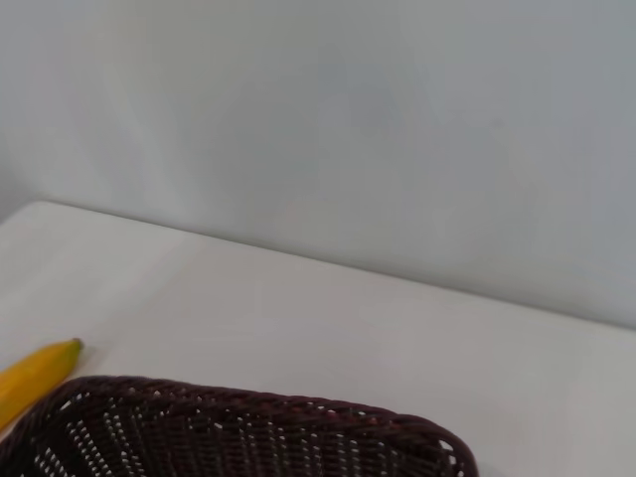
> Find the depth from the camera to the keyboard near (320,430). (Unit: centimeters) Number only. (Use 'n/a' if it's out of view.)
n/a
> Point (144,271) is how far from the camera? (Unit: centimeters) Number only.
69.5
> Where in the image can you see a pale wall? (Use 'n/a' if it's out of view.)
(347,129)
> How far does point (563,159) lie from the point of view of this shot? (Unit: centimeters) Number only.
41.5
